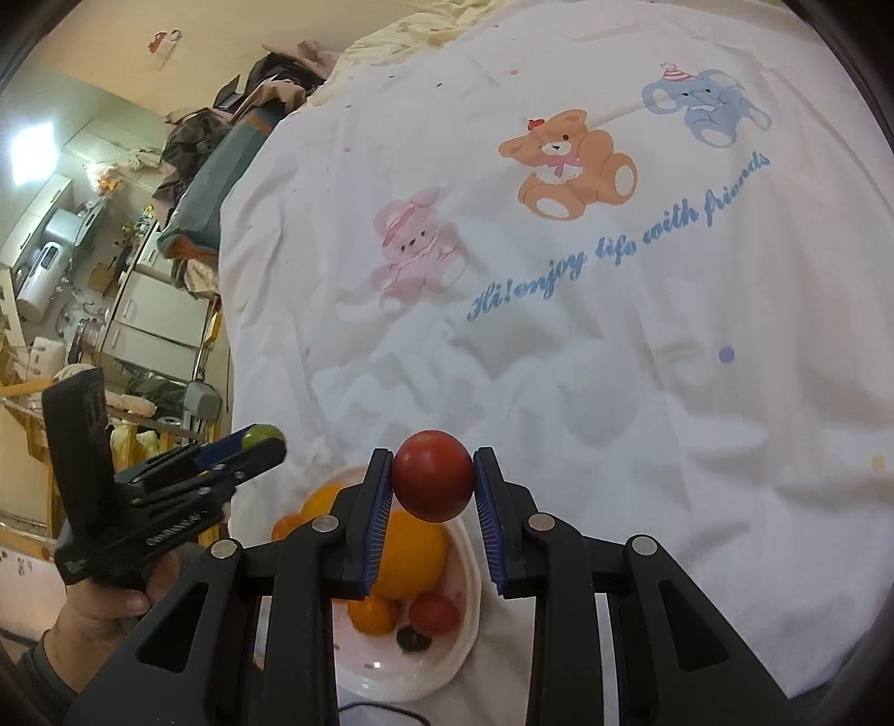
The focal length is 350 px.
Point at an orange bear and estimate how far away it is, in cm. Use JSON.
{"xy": [570, 162], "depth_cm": 23.2}
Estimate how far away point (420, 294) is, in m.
0.30
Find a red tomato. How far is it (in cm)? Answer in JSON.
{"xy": [432, 475], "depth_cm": 10.8}
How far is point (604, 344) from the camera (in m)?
0.19
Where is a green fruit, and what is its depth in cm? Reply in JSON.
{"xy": [263, 434], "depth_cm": 21.6}
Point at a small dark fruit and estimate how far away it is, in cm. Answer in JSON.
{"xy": [412, 638], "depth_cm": 18.9}
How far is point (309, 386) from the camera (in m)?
0.34
